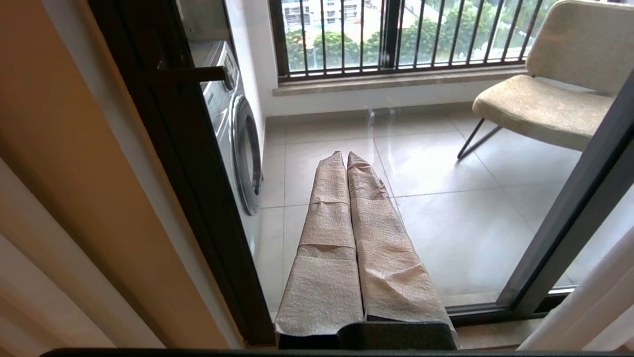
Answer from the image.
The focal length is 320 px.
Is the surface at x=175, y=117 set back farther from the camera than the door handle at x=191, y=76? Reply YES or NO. YES
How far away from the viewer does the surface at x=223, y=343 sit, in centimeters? 92.1
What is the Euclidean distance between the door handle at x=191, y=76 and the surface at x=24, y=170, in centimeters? 31.8
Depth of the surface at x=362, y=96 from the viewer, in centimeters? 210.7
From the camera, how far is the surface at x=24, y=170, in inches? 20.0
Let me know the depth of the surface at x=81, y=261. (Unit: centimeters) 58.8
